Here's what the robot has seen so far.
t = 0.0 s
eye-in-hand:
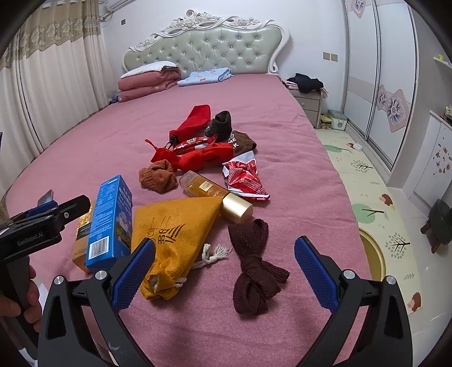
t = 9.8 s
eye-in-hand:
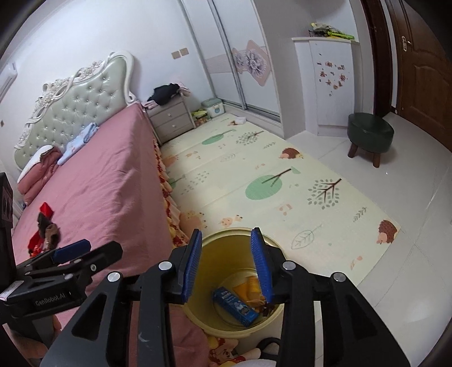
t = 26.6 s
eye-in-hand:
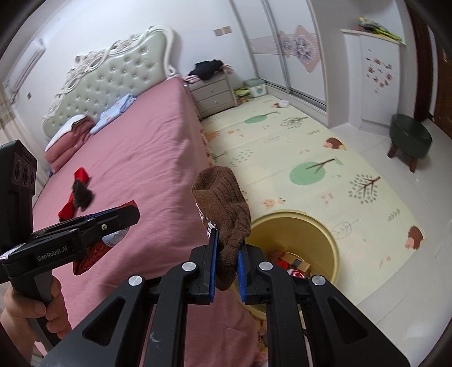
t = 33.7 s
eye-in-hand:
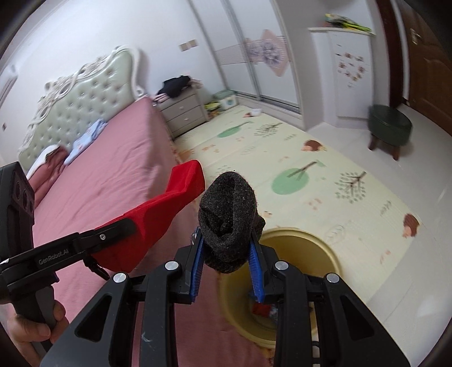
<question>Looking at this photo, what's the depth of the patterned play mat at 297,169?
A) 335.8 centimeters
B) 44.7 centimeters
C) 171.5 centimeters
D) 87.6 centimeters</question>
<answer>D)</answer>
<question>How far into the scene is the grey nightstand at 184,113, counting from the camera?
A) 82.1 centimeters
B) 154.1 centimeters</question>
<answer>B)</answer>
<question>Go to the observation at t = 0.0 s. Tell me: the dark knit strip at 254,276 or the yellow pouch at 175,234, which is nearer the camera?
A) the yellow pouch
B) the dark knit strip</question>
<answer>B)</answer>
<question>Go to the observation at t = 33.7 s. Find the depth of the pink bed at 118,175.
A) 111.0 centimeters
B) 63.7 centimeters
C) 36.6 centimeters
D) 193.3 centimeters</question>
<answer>C)</answer>
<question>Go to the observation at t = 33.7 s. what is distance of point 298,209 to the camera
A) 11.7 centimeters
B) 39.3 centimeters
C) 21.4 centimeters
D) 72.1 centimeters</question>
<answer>D)</answer>
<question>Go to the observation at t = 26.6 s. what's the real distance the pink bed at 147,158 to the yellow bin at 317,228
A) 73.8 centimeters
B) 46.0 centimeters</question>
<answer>B)</answer>
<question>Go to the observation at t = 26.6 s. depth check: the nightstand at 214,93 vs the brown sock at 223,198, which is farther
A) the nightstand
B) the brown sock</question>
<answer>A)</answer>
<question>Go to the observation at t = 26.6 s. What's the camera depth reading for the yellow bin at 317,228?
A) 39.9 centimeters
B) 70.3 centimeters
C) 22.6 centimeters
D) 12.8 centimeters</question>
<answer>A)</answer>
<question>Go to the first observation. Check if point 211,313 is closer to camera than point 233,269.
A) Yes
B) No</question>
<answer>A)</answer>
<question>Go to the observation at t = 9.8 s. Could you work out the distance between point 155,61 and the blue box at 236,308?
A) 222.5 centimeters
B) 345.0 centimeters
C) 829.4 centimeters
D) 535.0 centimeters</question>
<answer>A)</answer>
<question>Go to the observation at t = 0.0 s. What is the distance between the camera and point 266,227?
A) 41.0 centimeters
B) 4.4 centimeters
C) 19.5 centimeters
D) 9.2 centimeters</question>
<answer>C)</answer>
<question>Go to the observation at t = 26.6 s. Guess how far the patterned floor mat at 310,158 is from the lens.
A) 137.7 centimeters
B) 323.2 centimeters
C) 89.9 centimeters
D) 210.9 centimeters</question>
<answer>C)</answer>
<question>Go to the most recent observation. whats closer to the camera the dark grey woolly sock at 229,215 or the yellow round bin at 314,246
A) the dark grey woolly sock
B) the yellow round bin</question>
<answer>A)</answer>
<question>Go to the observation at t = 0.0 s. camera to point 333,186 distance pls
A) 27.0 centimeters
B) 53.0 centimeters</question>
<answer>A)</answer>
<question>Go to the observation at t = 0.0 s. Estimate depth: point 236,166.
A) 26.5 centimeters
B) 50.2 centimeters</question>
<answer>A)</answer>
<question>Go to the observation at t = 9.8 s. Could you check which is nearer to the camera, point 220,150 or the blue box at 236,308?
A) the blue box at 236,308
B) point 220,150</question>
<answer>A)</answer>
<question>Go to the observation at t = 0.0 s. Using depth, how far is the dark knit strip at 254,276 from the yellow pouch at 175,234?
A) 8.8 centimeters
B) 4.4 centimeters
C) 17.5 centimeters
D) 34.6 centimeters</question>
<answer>A)</answer>
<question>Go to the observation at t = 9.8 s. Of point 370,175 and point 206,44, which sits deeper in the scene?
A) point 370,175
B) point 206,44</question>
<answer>B)</answer>
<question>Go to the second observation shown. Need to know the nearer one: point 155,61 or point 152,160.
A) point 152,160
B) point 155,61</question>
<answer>A)</answer>
